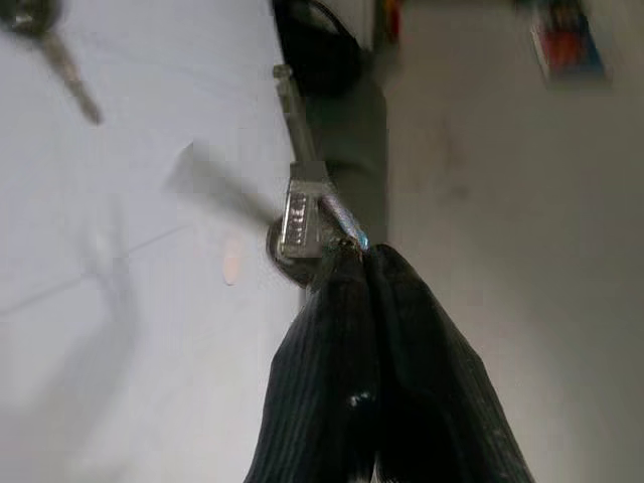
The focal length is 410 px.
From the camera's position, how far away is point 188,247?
0.276 metres

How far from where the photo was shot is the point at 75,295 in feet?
0.575

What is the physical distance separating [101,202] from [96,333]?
6.1 cm

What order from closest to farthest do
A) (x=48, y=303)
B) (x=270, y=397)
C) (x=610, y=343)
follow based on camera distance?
(x=270, y=397) → (x=48, y=303) → (x=610, y=343)

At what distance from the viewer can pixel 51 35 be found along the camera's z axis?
0.164 m

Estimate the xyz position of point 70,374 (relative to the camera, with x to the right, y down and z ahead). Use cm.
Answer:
(-10.6, 5.8, 17.0)

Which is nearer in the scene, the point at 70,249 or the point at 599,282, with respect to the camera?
the point at 70,249

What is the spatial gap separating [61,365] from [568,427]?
985 mm

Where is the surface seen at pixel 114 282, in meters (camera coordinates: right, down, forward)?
(-0.104, 0.022, 0.202)

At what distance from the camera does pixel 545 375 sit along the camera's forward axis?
0.864m

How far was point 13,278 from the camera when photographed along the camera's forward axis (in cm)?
14.4

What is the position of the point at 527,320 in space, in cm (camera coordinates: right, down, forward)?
(43.8, 17.8, 87.0)

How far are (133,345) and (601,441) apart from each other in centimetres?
97.9

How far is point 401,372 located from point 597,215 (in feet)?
3.214

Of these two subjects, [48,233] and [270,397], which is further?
[48,233]

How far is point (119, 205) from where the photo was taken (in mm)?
207

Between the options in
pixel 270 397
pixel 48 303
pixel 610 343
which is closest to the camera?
pixel 270 397

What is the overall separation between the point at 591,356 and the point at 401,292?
0.976m

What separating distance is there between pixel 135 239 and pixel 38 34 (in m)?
0.103

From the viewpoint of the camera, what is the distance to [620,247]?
2.773 feet

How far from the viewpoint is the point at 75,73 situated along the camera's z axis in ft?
0.579

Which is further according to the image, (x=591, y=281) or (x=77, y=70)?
(x=591, y=281)

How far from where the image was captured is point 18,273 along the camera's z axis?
0.480ft
